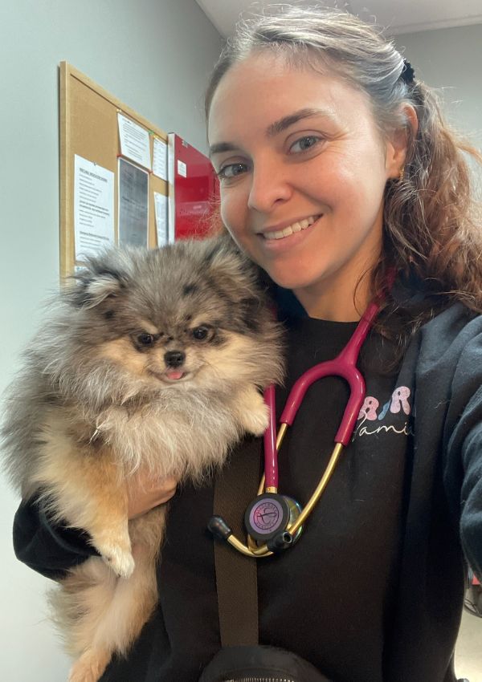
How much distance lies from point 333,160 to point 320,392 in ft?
1.48

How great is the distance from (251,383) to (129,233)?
1.63m

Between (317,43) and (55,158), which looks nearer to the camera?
(317,43)

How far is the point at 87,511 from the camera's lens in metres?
1.12

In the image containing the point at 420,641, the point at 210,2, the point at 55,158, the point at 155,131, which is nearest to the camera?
the point at 420,641

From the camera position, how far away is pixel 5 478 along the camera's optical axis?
1.82 metres

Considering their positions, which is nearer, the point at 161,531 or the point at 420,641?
the point at 420,641

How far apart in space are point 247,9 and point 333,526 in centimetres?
361

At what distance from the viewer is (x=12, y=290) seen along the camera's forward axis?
1945 mm

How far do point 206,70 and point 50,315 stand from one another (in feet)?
9.14

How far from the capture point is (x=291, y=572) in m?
0.93

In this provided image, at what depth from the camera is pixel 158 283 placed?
1.30m

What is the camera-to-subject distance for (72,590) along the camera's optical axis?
4.49 feet

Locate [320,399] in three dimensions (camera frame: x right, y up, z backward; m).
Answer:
(0.16, -0.12, -1.10)

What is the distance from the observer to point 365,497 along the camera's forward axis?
912 mm

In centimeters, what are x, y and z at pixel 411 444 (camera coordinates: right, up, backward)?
(29, -17, -93)

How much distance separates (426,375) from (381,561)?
31 centimetres

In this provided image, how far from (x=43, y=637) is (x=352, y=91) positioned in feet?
7.03

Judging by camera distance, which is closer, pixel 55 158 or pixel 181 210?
pixel 55 158

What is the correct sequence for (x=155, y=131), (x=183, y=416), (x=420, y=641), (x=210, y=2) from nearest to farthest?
(x=420, y=641) < (x=183, y=416) < (x=155, y=131) < (x=210, y=2)

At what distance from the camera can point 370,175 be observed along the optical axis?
111cm

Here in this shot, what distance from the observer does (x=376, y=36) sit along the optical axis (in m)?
1.23

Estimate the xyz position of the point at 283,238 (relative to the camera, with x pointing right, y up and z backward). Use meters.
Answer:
(0.09, 0.21, -1.14)
